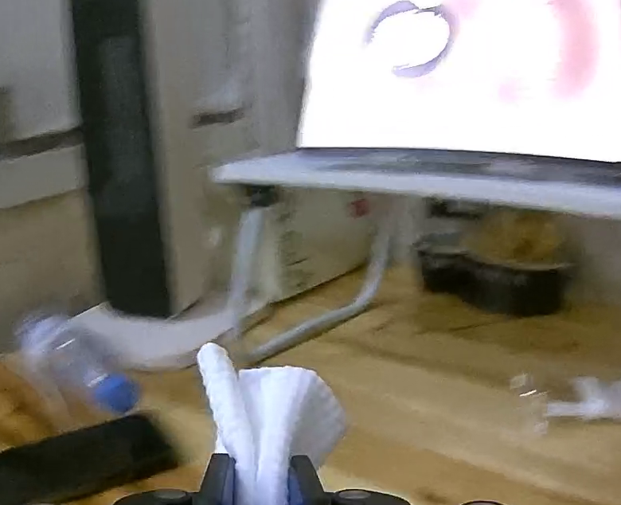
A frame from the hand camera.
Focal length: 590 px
the spot at <358, 212> vs the spot at <443, 463> nearer:
the spot at <443, 463>
the spot at <143, 212> vs the spot at <381, 393> nearer:
the spot at <381, 393>
the spot at <326, 237> vs the spot at <165, 84> nearer:
the spot at <165, 84>
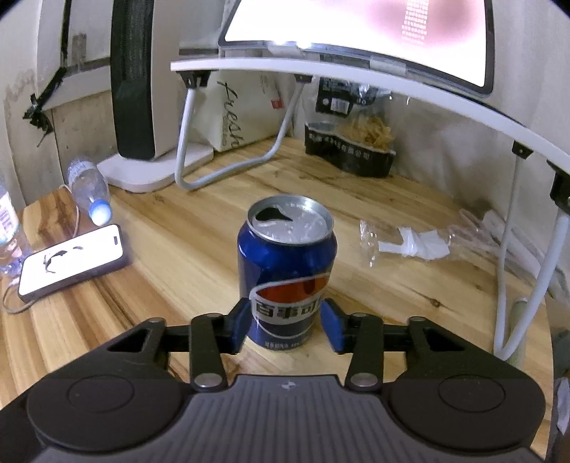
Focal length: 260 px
the spot at <317, 146> vs the spot at <402, 400> nearer:
the spot at <402, 400>
the spot at <387, 437> vs the spot at <160, 221> nearer:
the spot at <387, 437>
the spot at <83, 348> vs the spot at <75, 263> nearer:
the spot at <83, 348>
